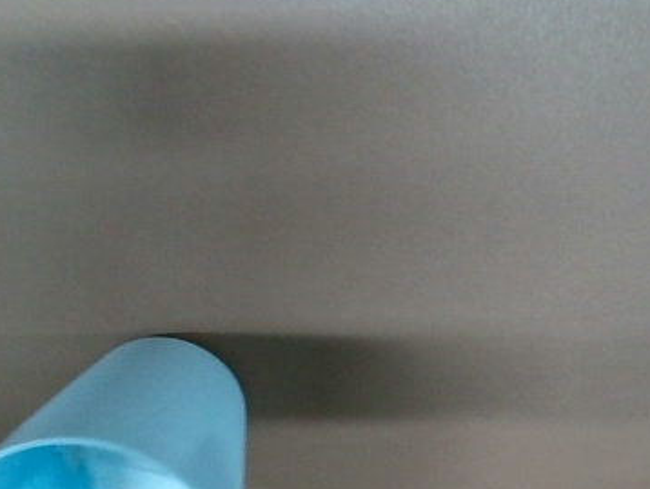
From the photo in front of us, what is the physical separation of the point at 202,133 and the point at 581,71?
0.116 meters

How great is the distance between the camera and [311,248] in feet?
0.760

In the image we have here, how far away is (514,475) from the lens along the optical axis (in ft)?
0.834

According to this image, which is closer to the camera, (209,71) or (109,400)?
(109,400)

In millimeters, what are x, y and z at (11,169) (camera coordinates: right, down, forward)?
(-98, -23, 231)

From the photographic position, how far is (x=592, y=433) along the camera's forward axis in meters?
0.246

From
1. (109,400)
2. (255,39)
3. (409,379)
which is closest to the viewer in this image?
(109,400)

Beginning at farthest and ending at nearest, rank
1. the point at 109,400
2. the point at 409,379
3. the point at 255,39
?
the point at 409,379, the point at 255,39, the point at 109,400

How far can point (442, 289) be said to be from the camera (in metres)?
0.233

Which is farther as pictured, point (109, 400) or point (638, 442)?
point (638, 442)

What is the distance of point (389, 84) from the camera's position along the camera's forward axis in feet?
0.703

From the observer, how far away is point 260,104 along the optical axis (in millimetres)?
219

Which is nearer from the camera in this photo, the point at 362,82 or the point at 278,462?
the point at 362,82

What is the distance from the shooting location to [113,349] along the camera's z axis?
0.814 feet

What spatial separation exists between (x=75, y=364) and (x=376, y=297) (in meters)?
0.109

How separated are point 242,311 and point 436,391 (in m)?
0.074

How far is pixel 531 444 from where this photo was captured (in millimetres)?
249

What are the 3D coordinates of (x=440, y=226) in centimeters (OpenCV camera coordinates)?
(3.7, -0.6, 22.6)

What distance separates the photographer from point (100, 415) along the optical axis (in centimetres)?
18.4

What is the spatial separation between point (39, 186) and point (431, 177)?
0.408ft

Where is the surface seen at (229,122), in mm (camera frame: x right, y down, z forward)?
(-29, -37, 221)

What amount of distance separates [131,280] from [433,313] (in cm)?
10.2
